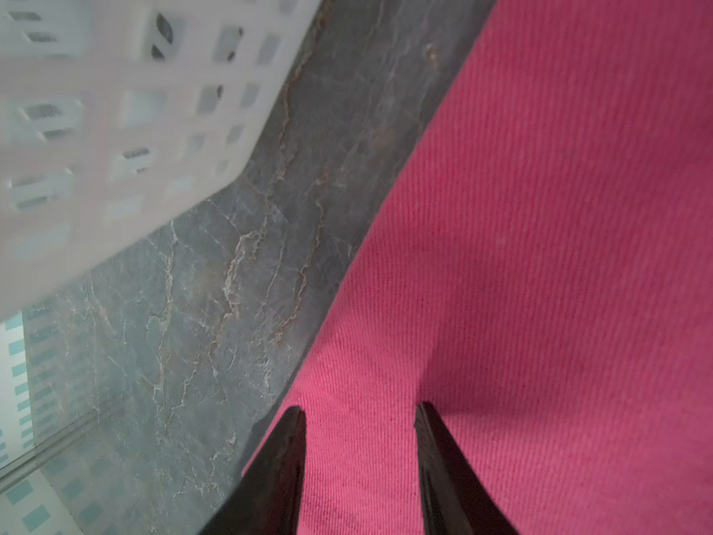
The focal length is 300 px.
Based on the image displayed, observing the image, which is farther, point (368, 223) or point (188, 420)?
point (188, 420)

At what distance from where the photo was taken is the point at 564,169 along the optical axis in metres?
0.07

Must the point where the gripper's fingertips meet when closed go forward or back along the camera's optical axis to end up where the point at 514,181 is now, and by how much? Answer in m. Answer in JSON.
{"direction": "back", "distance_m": 0.020}

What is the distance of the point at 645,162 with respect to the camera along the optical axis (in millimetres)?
62

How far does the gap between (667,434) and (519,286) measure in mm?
49

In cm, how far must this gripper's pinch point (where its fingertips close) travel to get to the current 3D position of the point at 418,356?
2.9

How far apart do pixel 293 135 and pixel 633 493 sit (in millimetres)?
139

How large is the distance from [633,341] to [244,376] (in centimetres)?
15.1

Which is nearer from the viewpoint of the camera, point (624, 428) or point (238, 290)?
point (624, 428)

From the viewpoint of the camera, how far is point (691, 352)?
7.0 cm

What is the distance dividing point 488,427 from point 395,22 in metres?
0.12

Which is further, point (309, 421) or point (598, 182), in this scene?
point (309, 421)

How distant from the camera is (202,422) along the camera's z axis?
7.44 inches

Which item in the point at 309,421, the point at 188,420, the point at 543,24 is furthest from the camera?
the point at 188,420

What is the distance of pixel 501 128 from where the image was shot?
73mm

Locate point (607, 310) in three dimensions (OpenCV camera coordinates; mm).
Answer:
(64, 10, 76)

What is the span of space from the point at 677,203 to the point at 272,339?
133 millimetres

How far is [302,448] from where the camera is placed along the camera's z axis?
90 mm

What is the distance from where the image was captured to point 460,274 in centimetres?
8.9

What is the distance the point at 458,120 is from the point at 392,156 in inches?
0.78

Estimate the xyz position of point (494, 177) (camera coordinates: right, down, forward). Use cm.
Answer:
(3.6, -2.2, 7.8)

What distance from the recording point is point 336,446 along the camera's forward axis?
131 millimetres

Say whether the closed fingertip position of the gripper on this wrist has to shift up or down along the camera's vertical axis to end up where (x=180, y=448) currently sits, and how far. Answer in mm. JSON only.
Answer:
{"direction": "down", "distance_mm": 70}

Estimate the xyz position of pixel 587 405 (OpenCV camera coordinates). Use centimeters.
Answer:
(6.6, 3.6, 8.5)

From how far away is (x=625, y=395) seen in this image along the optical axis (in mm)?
79

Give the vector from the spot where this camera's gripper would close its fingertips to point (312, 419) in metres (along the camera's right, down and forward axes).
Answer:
(-0.021, 0.013, 0.037)

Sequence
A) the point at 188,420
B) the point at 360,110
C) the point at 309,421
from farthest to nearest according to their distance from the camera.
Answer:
the point at 188,420, the point at 309,421, the point at 360,110
